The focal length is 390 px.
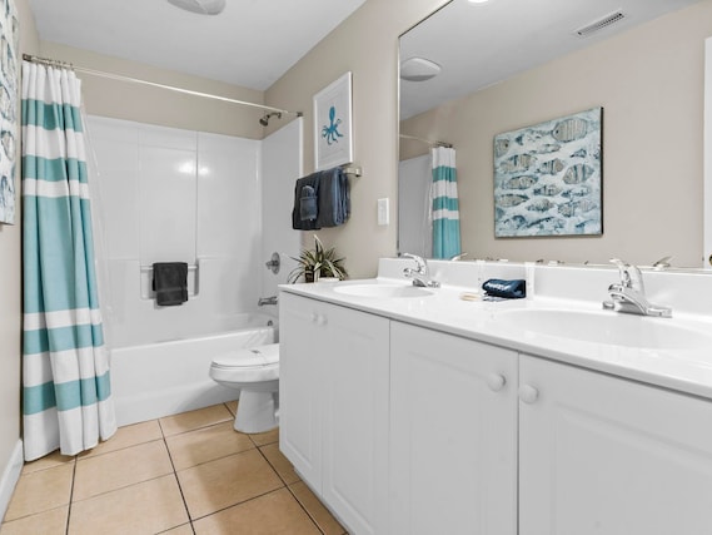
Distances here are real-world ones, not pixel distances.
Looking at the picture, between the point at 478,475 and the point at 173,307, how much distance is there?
9.09 feet

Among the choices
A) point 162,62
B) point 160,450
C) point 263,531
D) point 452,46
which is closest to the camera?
point 263,531

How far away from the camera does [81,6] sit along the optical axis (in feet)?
7.19

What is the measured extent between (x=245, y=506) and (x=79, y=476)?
2.65ft

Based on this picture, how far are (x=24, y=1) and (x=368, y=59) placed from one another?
5.70ft

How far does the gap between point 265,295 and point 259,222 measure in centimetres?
63

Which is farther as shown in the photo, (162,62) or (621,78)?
(162,62)

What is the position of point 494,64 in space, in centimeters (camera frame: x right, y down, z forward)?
(53, -76, 144)

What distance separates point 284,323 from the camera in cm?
162

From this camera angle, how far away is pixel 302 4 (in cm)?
213

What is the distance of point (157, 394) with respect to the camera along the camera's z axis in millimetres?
2278

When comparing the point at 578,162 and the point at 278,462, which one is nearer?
the point at 578,162

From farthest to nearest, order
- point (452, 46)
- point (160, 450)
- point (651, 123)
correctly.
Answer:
point (160, 450) > point (452, 46) > point (651, 123)

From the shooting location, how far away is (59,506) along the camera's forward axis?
4.96 ft

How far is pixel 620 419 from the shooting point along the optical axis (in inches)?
22.3

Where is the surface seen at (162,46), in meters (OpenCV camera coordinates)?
(-1.28, -1.46, 2.61)

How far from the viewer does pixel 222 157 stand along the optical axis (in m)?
3.19

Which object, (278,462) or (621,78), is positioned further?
(278,462)

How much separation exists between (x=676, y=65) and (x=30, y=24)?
2.97 metres

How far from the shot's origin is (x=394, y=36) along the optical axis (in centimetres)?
188

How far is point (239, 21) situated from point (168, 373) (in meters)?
2.11

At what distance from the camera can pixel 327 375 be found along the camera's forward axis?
4.34 ft

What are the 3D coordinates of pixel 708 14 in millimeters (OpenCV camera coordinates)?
(870, -623, 927)
